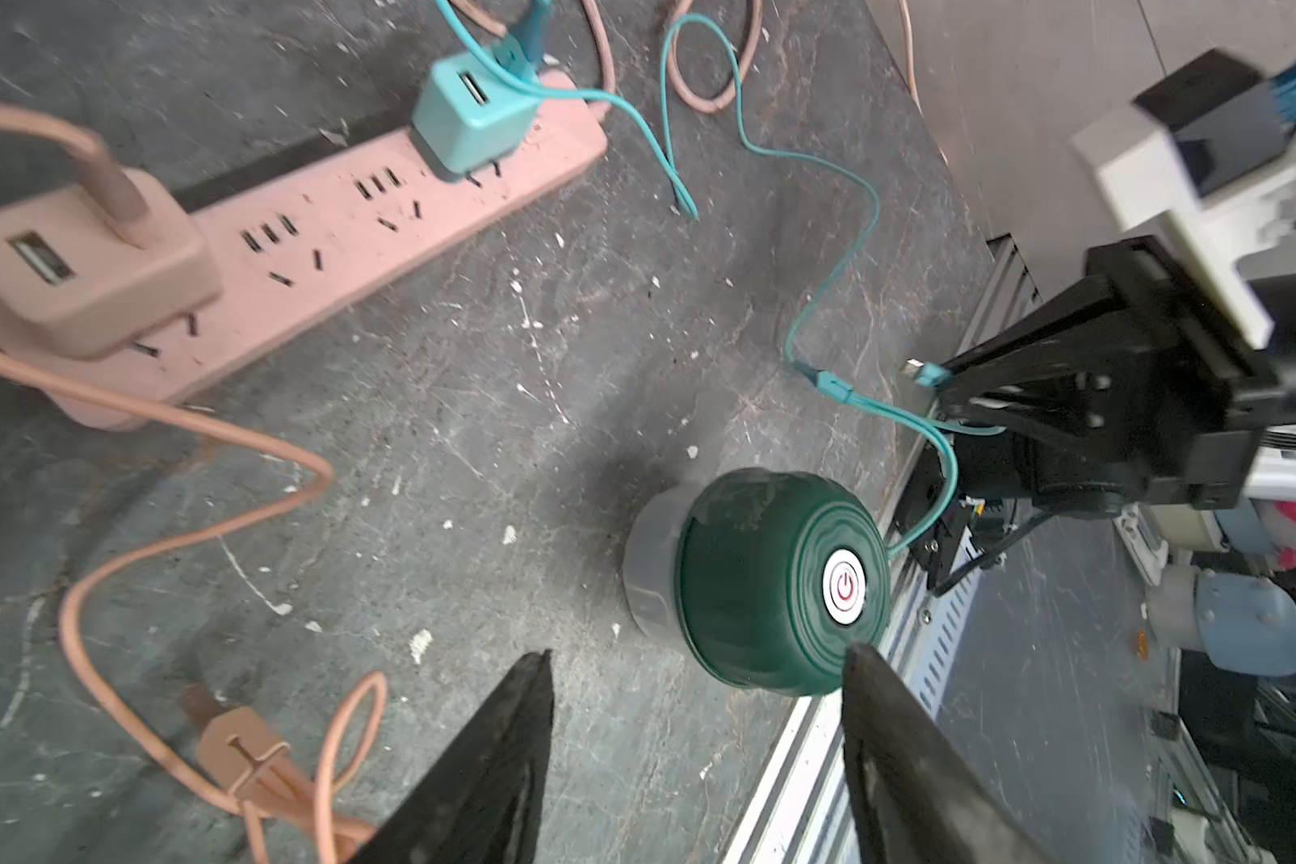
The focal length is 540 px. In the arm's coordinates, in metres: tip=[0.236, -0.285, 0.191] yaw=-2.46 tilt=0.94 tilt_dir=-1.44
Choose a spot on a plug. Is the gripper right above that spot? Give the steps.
Plug: at (475, 115)
Going straight down, the gripper lands at: (460, 607)
Offset right in the picture ≈ -0.031 m (measured parallel to the ground, though from here the point appears right of the landing spot)
Offset up in the picture ≈ 0.165 m
Picture right, in the arm's axes = (cos(yaw), sin(yaw)) = (cos(-2.46), sin(-2.46)) = (-0.777, -0.630)
Picture up, in the arm's axes = (-sin(yaw), cos(yaw)) = (0.630, -0.777)
Move = offset right × picture right + offset up × picture up = -0.031 × (-0.777, -0.630) + 0.165 × (0.630, -0.777) = (0.128, -0.109) m
New position = tip + move = (0.236, -0.285) + (0.128, -0.109) = (0.364, -0.394) m
Length of the move = √(0.128² + (-0.109)²) = 0.168 m
Lined up (within 0.02 m)? 0.168 ≥ 0.02, so no
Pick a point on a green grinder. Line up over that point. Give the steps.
Green grinder: at (755, 559)
Going straight down, the gripper lands at: (460, 607)
Offset right in the picture ≈ 0.081 m
Offset up in the picture ≈ 0.018 m
Picture right, in the arm's axes = (cos(yaw), sin(yaw)) = (cos(-2.46), sin(-2.46)) = (-0.777, -0.630)
Picture up, in the arm's axes = (-sin(yaw), cos(yaw)) = (0.630, -0.777)
Move = offset right × picture right + offset up × picture up = 0.081 × (-0.777, -0.630) + 0.018 × (0.630, -0.777) = (-0.052, -0.065) m
New position = tip + move = (0.236, -0.285) + (-0.052, -0.065) = (0.184, -0.350) m
Length of the move = √((-0.052)² + (-0.065)²) = 0.083 m
Lined up before the move (within 0.02 m)? 0.083 ≥ 0.02, so no
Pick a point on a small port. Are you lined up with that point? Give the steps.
Small port: at (55, 263)
Going straight down, the gripper lands at: (460, 607)
Offset right in the picture ≈ -0.118 m
Offset up in the picture ≈ 0.083 m
Picture right, in the arm's axes = (cos(yaw), sin(yaw)) = (cos(-2.46), sin(-2.46)) = (-0.777, -0.630)
Picture up, in the arm's axes = (-sin(yaw), cos(yaw)) = (0.630, -0.777)
Move = offset right × picture right + offset up × picture up = -0.118 × (-0.777, -0.630) + 0.083 × (0.630, -0.777) = (0.144, 0.010) m
New position = tip + move = (0.236, -0.285) + (0.144, 0.010) = (0.380, -0.275) m
Length of the move = √(0.144² + 0.010²) = 0.144 m
Lined up (within 0.02 m)? 0.144 ≥ 0.02, so no
